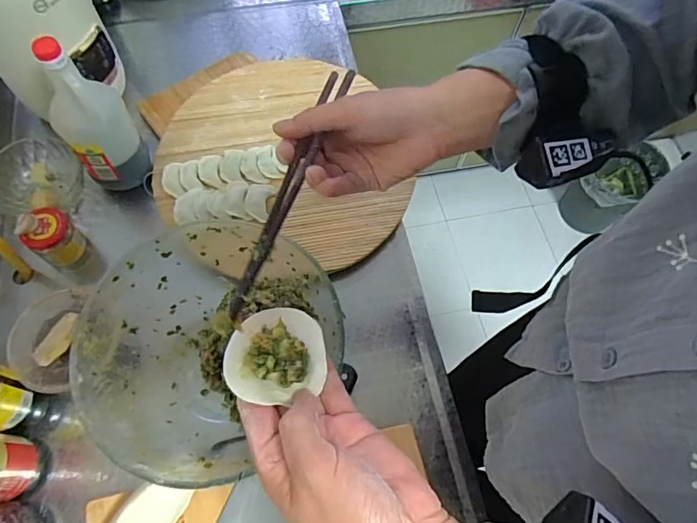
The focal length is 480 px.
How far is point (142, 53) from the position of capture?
31.82 inches

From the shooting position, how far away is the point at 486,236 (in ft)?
5.199

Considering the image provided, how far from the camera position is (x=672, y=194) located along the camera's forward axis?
24.5 centimetres

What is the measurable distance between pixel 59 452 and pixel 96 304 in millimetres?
209

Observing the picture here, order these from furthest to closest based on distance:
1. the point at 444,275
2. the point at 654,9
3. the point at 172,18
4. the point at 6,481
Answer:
the point at 444,275, the point at 172,18, the point at 6,481, the point at 654,9

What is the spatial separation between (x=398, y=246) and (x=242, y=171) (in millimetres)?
242

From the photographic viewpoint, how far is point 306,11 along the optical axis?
2.768 ft

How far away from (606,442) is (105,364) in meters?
0.461

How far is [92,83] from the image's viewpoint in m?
0.544

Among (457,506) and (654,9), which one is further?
(457,506)

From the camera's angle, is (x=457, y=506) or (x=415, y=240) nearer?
(x=457, y=506)

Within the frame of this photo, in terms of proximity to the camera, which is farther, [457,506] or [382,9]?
[382,9]

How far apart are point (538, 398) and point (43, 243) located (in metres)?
0.570

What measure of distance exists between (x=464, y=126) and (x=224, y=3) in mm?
671

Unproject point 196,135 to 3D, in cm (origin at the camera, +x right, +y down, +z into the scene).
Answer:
(-22.2, -18.3, 69.3)

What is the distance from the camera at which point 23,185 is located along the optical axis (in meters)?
0.660

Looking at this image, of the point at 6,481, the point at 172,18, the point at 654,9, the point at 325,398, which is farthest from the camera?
the point at 172,18

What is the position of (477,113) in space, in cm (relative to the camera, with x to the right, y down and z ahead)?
(9.3, -10.7, 35.0)

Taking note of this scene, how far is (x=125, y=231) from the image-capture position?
0.708 metres

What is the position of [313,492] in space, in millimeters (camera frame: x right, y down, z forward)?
(-18, 114, 237)

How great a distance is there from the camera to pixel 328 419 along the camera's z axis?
0.291m

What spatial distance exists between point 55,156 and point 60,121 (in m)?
0.169

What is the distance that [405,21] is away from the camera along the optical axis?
95.1 centimetres
